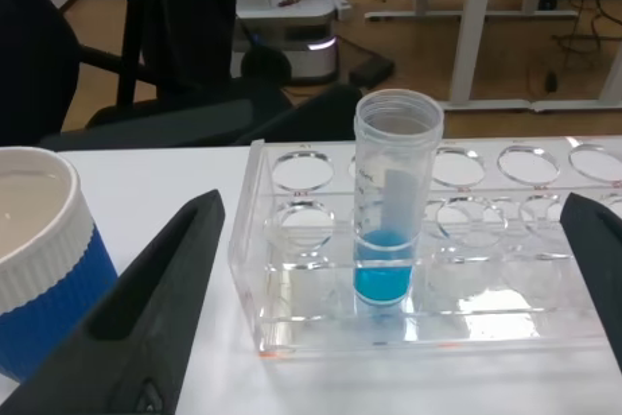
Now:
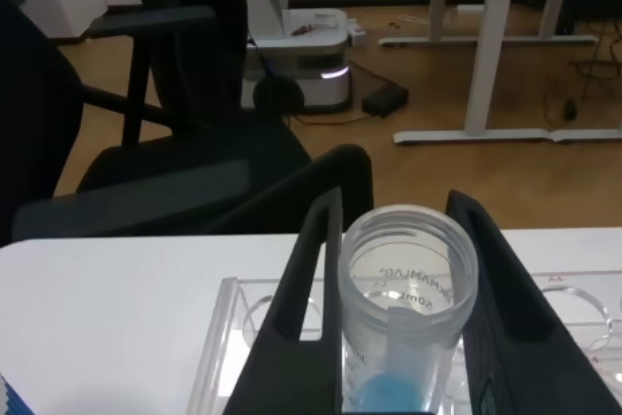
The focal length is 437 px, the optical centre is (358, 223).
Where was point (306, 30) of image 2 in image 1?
[293, 1]
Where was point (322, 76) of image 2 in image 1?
[309, 47]
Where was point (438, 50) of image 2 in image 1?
[423, 24]
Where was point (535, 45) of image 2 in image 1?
[518, 19]
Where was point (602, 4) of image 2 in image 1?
out of view
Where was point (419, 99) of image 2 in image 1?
[405, 70]
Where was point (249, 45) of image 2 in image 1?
[237, 12]
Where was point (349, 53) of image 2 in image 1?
[335, 26]
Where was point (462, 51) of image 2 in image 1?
[447, 25]
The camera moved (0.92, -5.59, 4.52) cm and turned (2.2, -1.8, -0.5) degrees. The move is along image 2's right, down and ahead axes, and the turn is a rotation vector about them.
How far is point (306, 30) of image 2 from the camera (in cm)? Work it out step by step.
Match in image 1: (293, 1)
Lens distortion: small
Corrected for the turn = (293, 1) rotated by (-2.2, 1.8, 0.5) degrees = (310, 22)
Shift in y = 22 - 30 = -8 px, too small to triangulate
Depth by eye ≈ 171.6 cm
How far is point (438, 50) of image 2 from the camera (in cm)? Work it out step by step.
Match in image 1: (423, 24)
Lens distortion: small
Corrected for the turn = (423, 24) rotated by (-2.2, 1.8, 0.5) degrees = (438, 44)
Shift in y = 44 - 50 = -6 px, too small to triangulate
Depth by eye ≈ 224.1 cm
